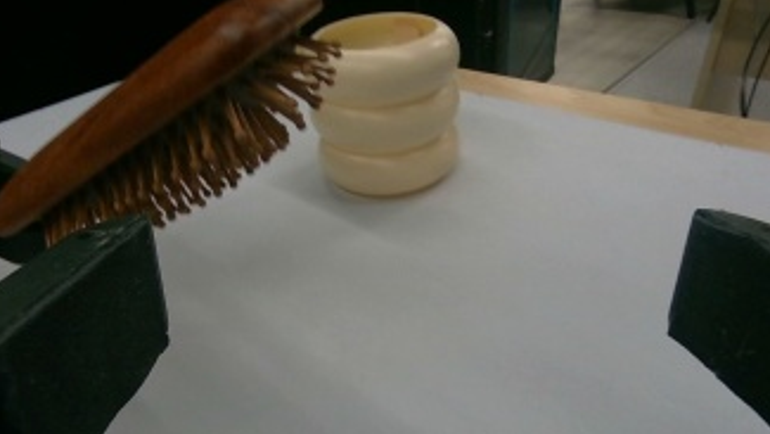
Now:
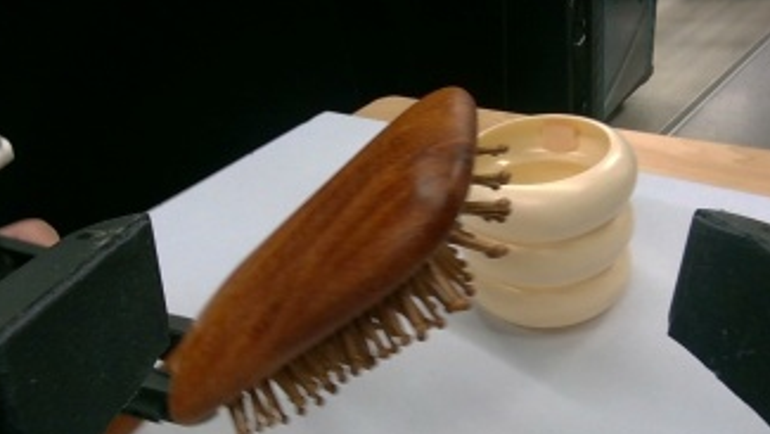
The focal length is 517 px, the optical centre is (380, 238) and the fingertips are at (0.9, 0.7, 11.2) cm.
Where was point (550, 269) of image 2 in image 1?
[380, 134]
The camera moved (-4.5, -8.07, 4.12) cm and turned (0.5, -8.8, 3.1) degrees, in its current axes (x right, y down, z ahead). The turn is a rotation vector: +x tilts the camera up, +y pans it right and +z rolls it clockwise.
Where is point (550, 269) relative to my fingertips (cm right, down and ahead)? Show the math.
Same point in image 1: (380, 134)
Lens distortion: small
Without the rotation = (380, 134) rotated by (-0.5, 8.8, -3.1) degrees = (454, 136)
Disparity in y = 136 - 269 = -133 px
Pixels from centre = 136 - 238 = -102 px
Depth = (focal length · move down - pixels from centre · move ahead) / disparity = (517 · (-8.07) - (-102) · 4.12) / (-133) = (-4172.19 - (-420.24)) / (-133) = -3751.95 / (-133) = 28.2 cm
Right of the camera = (x - centre x) · depth / focal length = (550 - 380) · 28.2 / 517 = 9.3 cm
Down from the camera = (y - centre y) · depth / focal length = (269 - 238) · 28.2 / 517 = 1.7 cm
From the fingertips = (right, down, depth) - fingertips = (9.3, 1.7, 28.2) - (0.9, 0.7, 11.2) = (8.4, 1.0, 17.0) cm
Would closing now pinch that exact spot? no
